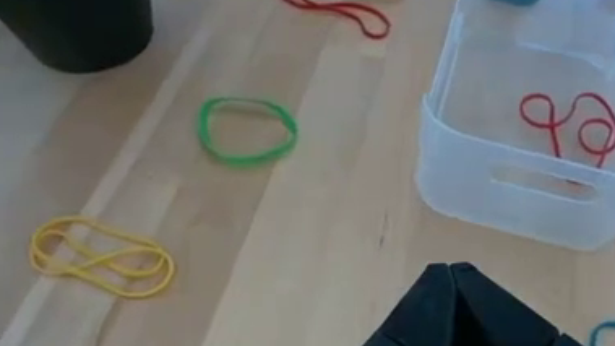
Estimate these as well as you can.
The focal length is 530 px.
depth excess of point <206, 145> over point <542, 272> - 56 millimeters
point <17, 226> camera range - 310 millimeters
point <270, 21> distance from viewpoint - 411 millimeters
